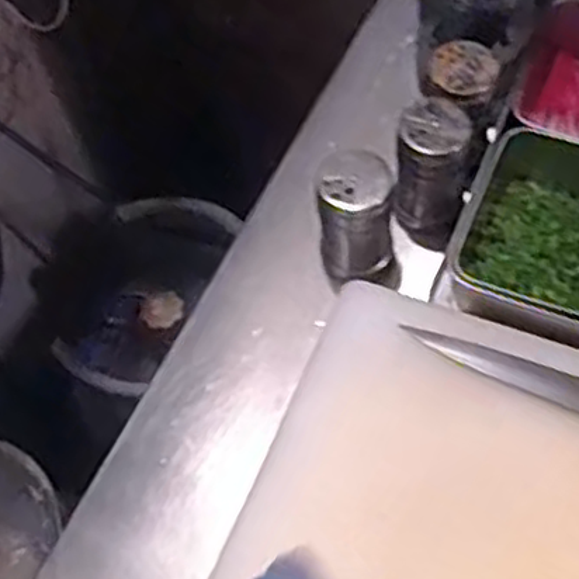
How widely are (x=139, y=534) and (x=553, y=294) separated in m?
0.319

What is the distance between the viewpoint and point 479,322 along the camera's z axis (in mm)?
566

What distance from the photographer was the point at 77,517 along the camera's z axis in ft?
1.886

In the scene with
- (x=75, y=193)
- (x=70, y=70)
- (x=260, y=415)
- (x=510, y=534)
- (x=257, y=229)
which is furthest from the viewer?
(x=75, y=193)

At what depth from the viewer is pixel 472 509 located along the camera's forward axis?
0.520 m

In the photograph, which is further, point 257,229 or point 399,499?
point 257,229

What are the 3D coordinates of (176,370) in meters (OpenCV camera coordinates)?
(-0.079, 0.057, 0.622)

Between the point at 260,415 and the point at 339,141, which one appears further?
the point at 339,141

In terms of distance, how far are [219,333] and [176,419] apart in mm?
69

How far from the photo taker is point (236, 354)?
62.4cm

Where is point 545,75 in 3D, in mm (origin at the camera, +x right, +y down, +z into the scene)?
(205, -171, 703)

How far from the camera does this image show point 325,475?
0.527 metres

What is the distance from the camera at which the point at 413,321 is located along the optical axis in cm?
56.1

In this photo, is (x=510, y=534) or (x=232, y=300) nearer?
(x=510, y=534)

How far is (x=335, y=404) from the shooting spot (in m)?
0.539

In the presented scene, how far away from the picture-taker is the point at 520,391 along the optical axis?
54.6 centimetres

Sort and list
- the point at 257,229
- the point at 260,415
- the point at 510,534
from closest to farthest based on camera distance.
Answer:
1. the point at 510,534
2. the point at 260,415
3. the point at 257,229

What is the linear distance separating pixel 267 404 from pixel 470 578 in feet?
0.603

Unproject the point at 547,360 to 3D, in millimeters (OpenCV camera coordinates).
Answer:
(166, 45, 553)

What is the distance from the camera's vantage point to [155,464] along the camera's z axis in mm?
591

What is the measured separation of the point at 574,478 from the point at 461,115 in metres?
0.253

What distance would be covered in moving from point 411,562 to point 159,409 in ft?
0.669

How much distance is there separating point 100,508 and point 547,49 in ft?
1.596
